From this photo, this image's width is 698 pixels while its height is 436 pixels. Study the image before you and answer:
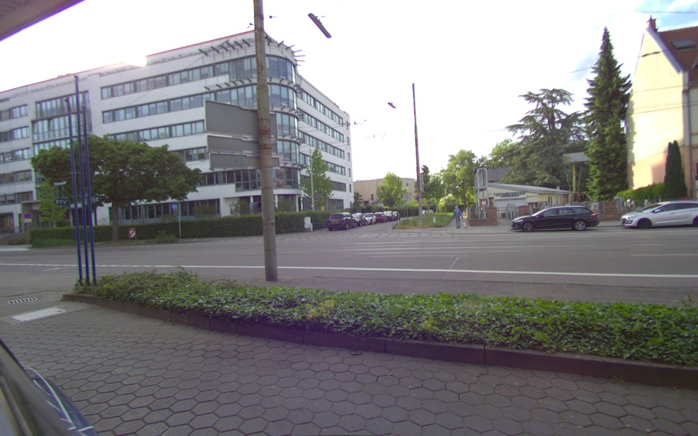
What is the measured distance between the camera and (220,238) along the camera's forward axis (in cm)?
3323

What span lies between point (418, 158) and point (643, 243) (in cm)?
1840

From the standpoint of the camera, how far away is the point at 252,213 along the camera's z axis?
126ft

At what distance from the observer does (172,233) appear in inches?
1379

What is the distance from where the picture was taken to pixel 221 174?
140ft

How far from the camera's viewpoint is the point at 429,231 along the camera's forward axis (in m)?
27.3

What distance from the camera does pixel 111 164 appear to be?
2950cm

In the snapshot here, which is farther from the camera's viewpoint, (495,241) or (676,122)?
(676,122)

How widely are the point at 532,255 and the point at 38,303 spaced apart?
44.3 ft

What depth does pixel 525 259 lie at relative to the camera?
1126cm

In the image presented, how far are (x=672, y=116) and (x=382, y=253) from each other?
2861 centimetres

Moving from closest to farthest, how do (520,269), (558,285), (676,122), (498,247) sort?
(558,285) < (520,269) < (498,247) < (676,122)

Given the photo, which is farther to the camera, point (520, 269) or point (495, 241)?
point (495, 241)

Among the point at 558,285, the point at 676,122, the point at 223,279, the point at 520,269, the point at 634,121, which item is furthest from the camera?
the point at 634,121

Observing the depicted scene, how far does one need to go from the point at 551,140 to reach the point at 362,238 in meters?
67.4

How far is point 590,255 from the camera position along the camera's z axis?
36.4 feet

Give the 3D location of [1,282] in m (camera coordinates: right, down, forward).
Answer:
(-12.14, 2.27, 12.88)

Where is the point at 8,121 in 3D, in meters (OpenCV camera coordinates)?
(-50.02, -13.81, 54.17)

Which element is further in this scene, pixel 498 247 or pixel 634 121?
pixel 634 121

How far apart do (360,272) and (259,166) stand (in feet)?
13.9

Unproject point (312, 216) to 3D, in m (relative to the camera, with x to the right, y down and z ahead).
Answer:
(-2.99, 0.01, 35.41)

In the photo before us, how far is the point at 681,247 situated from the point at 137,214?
5125 cm

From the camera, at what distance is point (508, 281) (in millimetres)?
8591
